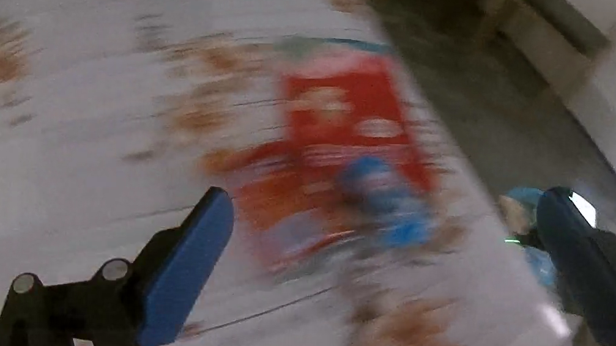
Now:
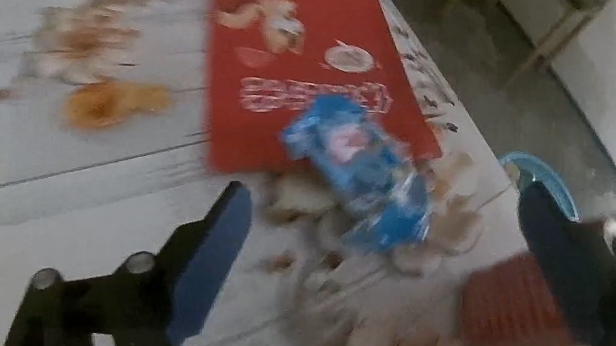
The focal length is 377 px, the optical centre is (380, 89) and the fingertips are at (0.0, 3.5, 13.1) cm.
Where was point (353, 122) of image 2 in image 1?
[382, 171]
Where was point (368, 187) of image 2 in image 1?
[391, 211]
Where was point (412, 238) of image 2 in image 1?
[419, 242]
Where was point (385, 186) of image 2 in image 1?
[402, 211]
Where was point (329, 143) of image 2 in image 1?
[366, 184]
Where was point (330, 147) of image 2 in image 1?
[367, 186]
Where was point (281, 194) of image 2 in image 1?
[337, 215]
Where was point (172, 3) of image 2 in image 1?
[255, 93]
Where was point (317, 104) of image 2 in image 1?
[357, 160]
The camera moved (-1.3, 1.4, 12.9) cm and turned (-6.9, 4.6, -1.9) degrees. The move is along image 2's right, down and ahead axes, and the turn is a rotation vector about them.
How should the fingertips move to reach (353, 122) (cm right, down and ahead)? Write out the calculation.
Match in image 1: (382, 171)
Lens distortion: small
With the camera's turn undone = (382, 171) rotated by (6.9, -4.6, 1.9) degrees = (350, 124)
Shift in x = 350 − 353 = -3 px, too small to triangulate
Depth ≈ 18.7 cm
Right of the camera = (x − centre x) × depth / focal length = (353 − 380) × 18.7 / 377 = -1.3 cm
Down from the camera = (y − centre y) × depth / focal length = (122 − 89) × 18.7 / 377 = 1.6 cm
Offset = (right, down, depth) − fingertips = (-1.3, 1.6, 18.7) − (0.0, 3.5, 13.1) = (-1.3, -1.9, 5.6) cm
Is that point where the fingertips would close? no
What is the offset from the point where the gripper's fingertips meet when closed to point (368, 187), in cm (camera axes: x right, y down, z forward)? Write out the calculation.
Match in image 1: (391, 211)
Lens distortion: too large to triangulate
Depth ≈ 17.0 cm
Right of the camera = (x − centre x) × depth / focal length = (368 − 380) × 17.0 / 377 = -0.5 cm
Down from the camera = (y − centre y) × depth / focal length = (187 − 89) × 17.0 / 377 = 4.4 cm
Offset = (right, down, depth) − fingertips = (-0.5, 4.4, 17.0) − (0.0, 3.5, 13.1) = (-0.5, 0.9, 3.9) cm
Is that point where the fingertips would close? no
